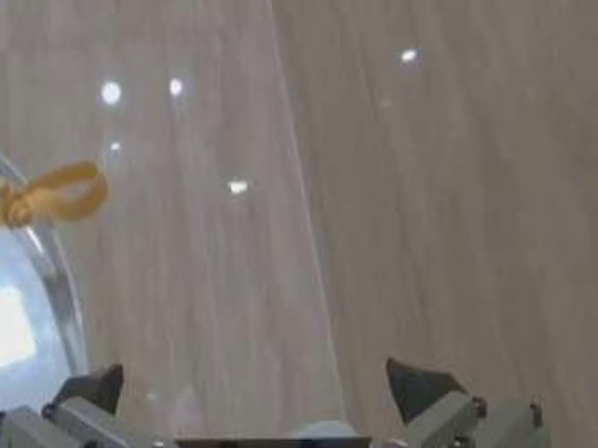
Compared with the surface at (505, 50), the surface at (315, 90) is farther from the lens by 31.8 centimetres.
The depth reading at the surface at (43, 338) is 38.5 centimetres.
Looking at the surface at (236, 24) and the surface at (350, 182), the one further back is the surface at (236, 24).
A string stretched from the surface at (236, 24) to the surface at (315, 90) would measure 20.0 centimetres.
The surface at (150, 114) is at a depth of 71.1 centimetres.
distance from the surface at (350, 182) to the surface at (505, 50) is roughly 25.2 centimetres
